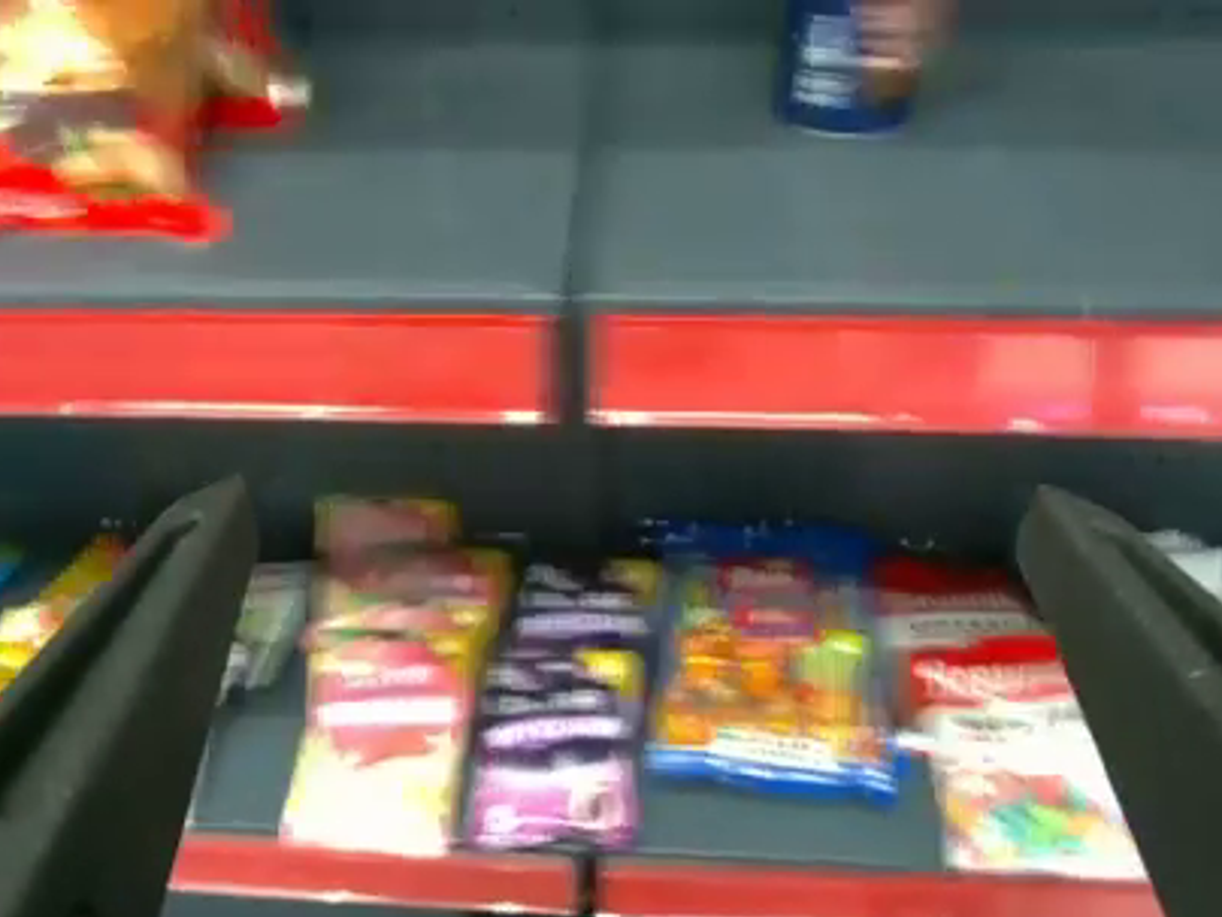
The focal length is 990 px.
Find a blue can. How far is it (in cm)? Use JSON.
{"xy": [851, 59], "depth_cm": 44.2}
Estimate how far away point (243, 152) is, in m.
0.481
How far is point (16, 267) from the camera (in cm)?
40.1
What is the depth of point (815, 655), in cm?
71.4
